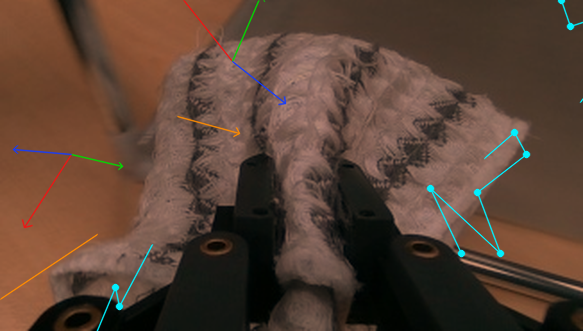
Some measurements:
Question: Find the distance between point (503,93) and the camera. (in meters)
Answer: About 0.22 m.

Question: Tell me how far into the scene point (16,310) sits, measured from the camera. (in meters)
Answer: About 0.13 m.

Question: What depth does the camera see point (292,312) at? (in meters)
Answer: About 0.08 m.

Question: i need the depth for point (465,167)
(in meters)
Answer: About 0.11 m.

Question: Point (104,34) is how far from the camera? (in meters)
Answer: About 0.24 m.

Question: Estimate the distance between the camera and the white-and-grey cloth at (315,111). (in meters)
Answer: About 0.10 m.

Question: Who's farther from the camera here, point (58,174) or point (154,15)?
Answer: Point (154,15).

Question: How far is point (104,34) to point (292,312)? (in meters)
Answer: About 0.23 m.

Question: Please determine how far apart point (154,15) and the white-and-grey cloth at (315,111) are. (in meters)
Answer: About 0.20 m.

